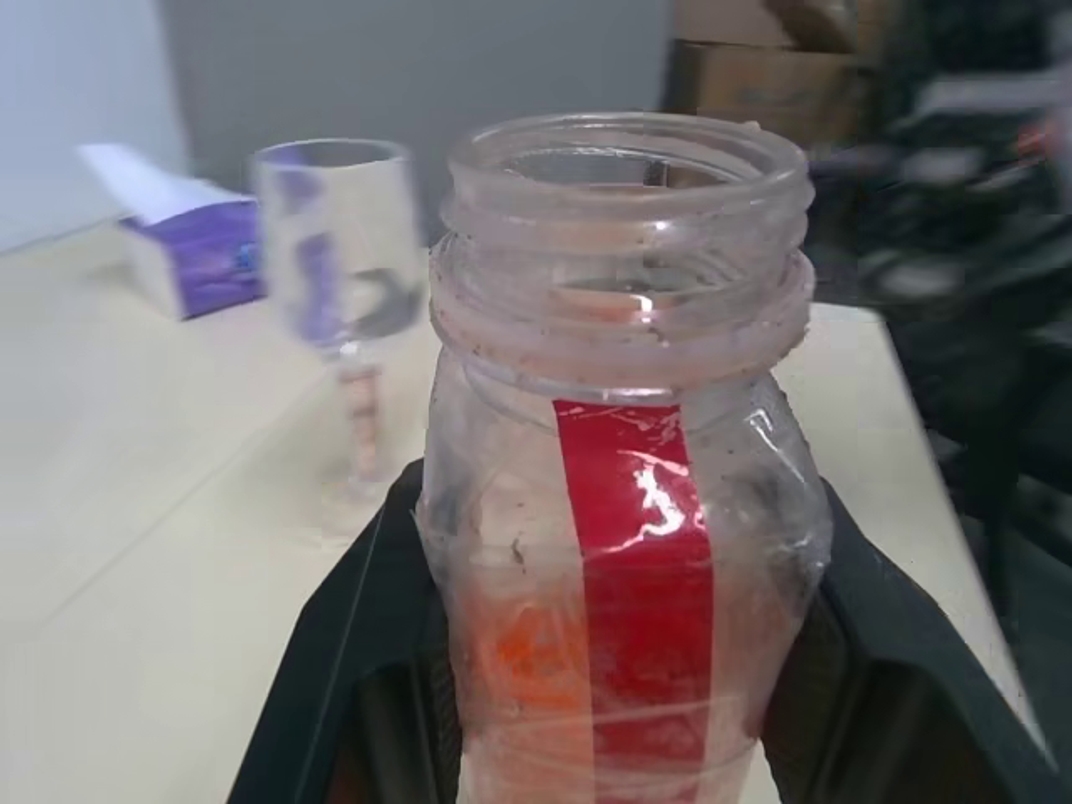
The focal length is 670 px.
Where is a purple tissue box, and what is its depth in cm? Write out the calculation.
Position in the image: (195, 263)
Endpoints: (187, 214), (202, 313)
Span in the image = sqrt((202 - 187)^2 + (313 - 214)^2) = 100 px
True span ≈ 7.5 cm
Distance = focal length * true span / span in the image = 670 * 7.5 / 100 = 50.2 cm
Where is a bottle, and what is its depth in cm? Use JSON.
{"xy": [682, 510], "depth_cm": 5.9}
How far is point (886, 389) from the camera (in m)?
0.459
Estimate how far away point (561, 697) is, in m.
0.066
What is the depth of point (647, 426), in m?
0.062
